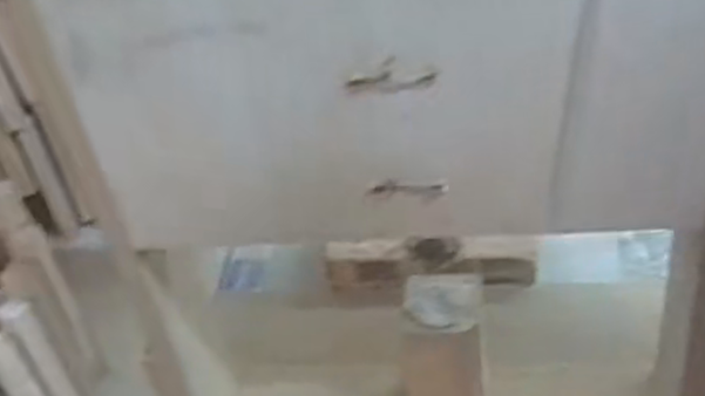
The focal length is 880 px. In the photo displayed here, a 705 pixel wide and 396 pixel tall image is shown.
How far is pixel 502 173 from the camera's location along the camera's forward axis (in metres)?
0.50

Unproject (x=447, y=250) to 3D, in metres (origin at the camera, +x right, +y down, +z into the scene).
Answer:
(0.065, 0.035, 0.590)

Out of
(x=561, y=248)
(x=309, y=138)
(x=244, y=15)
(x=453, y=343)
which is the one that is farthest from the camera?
(x=561, y=248)

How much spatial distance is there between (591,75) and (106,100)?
25.9 cm

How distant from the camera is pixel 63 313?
71.0cm

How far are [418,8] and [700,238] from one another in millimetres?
228

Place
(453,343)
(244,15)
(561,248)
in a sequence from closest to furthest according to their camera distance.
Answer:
(244,15) → (453,343) → (561,248)

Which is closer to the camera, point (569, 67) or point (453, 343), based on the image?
point (569, 67)

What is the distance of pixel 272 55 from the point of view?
18.30 inches

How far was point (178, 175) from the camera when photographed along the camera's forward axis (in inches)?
20.49

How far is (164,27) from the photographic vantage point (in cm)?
45.6

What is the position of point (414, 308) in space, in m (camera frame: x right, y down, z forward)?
(0.046, 0.080, 0.631)

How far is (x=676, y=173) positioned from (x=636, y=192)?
0.03 m

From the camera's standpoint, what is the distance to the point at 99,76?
480 millimetres

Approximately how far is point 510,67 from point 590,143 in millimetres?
66

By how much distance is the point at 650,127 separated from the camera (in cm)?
46.7

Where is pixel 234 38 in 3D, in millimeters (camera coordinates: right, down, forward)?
(-59, -81, 459)

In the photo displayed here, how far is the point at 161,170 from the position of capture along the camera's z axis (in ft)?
1.71

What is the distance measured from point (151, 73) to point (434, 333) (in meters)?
0.27

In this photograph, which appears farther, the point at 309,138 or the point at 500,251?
the point at 500,251

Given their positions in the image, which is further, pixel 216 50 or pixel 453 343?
pixel 453 343

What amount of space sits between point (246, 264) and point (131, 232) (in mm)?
368

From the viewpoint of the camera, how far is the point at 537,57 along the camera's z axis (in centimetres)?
45.1
